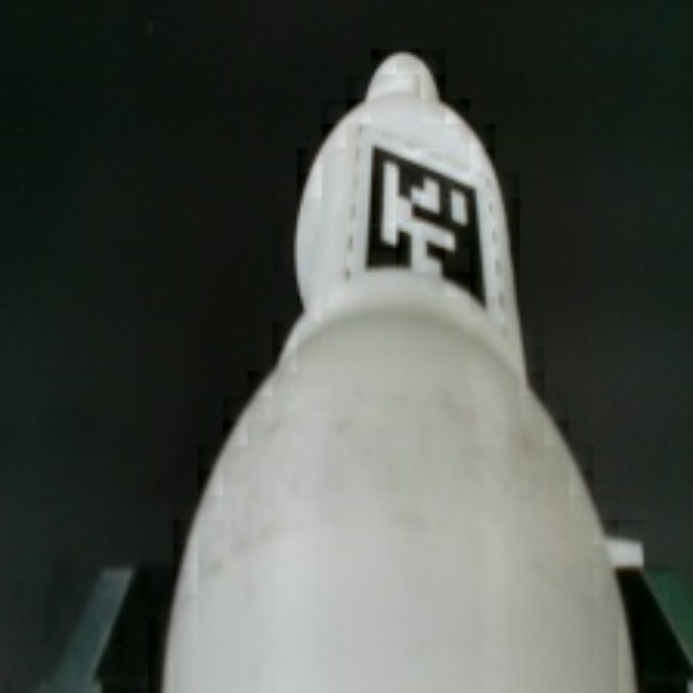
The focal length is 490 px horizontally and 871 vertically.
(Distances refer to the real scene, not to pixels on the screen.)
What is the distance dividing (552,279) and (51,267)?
20.7cm

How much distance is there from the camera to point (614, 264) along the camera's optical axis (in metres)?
0.22

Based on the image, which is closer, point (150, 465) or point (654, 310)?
point (150, 465)

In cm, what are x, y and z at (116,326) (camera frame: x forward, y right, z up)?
(18.7, -9.0, 0.3)

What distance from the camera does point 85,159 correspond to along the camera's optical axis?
20.1 cm

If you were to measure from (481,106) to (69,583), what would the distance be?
20.4 centimetres

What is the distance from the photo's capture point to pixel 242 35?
227 mm

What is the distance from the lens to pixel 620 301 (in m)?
0.22

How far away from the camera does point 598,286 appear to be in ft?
0.72

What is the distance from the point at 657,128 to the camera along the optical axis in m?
0.25

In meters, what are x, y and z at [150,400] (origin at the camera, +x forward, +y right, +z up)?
(0.182, -0.075, -0.012)

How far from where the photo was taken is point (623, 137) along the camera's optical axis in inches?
9.53

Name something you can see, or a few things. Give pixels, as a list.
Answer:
- white bulb (388,465)
- square tag (425,211)

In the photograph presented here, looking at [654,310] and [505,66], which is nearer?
[654,310]

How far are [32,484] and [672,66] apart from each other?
0.31 meters

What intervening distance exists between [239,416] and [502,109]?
0.488ft

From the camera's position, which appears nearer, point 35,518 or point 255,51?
point 35,518

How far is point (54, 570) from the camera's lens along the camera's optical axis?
0.17m
